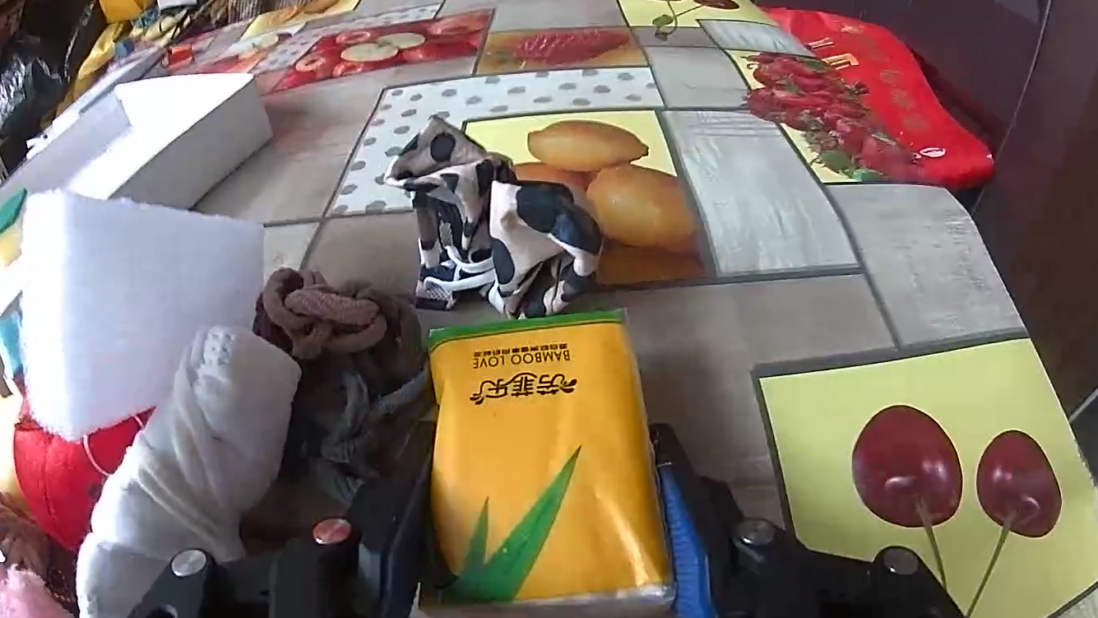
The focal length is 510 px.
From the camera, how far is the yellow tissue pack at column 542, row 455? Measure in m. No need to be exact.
Approximately 0.10 m.
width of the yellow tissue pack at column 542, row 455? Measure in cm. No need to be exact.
Roughly 4 cm.
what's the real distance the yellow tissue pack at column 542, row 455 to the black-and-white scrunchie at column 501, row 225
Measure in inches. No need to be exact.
Best guess: 2 in.
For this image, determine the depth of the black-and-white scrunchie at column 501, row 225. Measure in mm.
Roughly 125 mm from the viewpoint.
